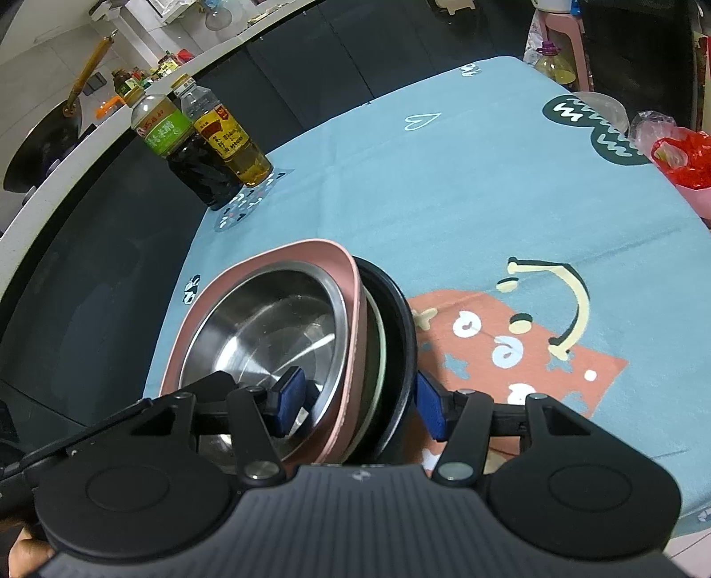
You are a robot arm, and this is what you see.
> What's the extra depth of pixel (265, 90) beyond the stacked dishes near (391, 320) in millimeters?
Around 1061 mm.
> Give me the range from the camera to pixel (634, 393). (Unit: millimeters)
Around 123 mm.
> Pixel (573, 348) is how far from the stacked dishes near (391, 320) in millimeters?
Around 107 mm.
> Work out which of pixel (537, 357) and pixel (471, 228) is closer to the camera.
Pixel (537, 357).
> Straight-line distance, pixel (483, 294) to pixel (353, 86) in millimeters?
Around 1495 mm.
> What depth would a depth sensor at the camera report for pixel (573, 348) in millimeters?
Around 156 mm.
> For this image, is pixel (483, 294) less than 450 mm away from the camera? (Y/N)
Y.
